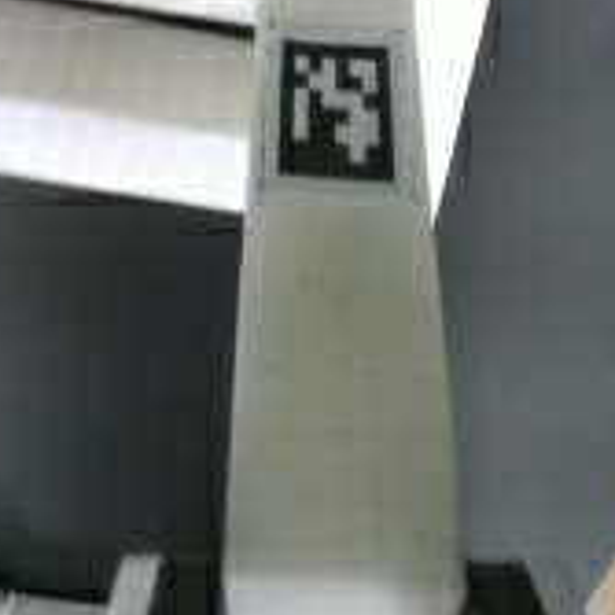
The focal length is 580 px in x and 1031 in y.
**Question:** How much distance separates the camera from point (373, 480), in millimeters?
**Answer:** The estimated depth of point (373, 480) from the camera is 77 millimeters.

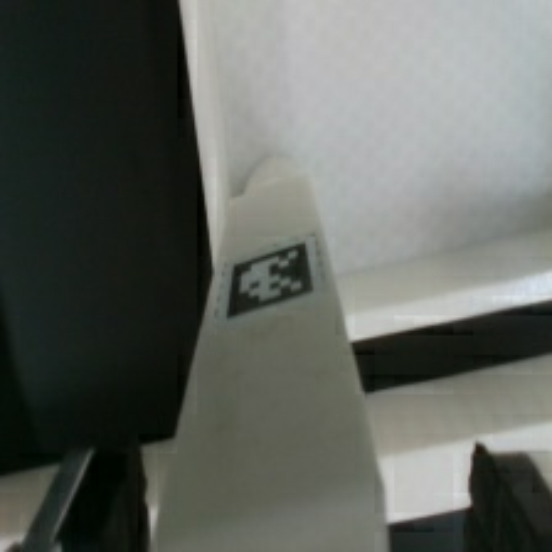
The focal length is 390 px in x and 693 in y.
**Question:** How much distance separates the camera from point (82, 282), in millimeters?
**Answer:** The estimated depth of point (82, 282) from the camera is 182 millimeters.

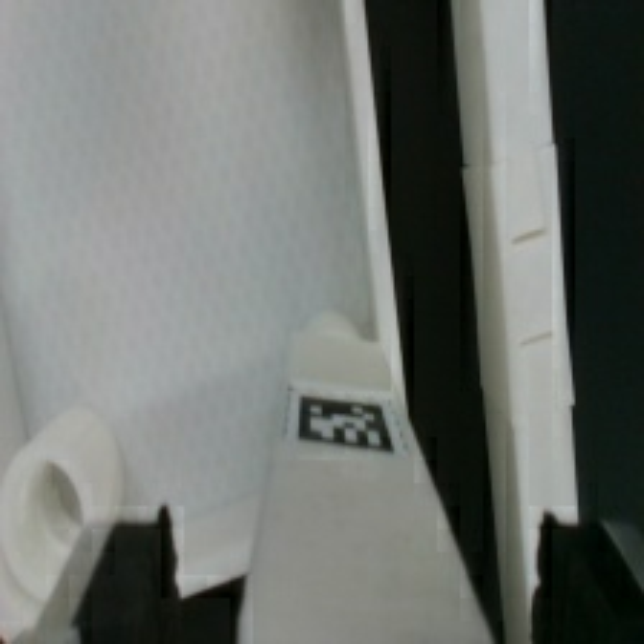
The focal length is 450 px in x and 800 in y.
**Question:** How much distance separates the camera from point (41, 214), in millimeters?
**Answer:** The estimated depth of point (41, 214) from the camera is 176 millimeters.

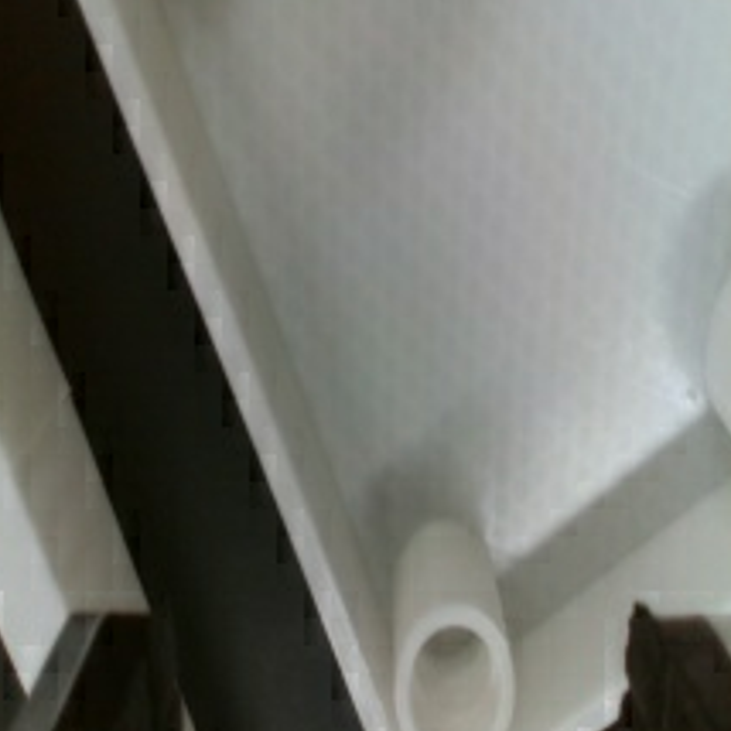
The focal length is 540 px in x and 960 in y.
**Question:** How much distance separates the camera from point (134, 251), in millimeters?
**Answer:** The estimated depth of point (134, 251) from the camera is 154 millimeters.

